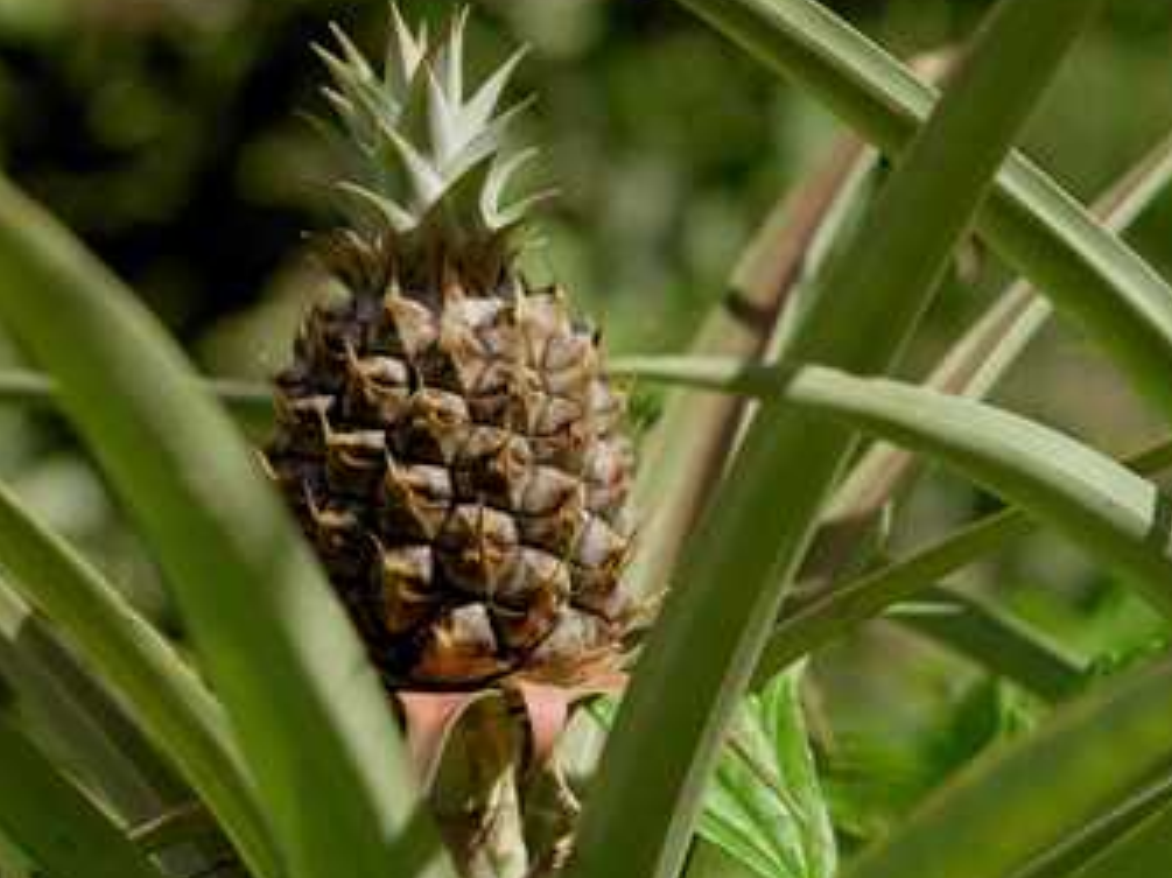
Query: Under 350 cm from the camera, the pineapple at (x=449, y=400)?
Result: yes
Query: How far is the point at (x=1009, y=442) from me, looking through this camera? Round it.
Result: It's roughly 132 cm from the lens.
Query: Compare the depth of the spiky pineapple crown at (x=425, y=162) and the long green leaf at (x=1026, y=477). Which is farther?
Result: That would be the spiky pineapple crown.
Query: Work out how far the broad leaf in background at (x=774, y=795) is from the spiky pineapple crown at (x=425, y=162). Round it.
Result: Around 24 cm.
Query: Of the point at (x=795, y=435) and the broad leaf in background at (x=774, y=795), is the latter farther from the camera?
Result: yes
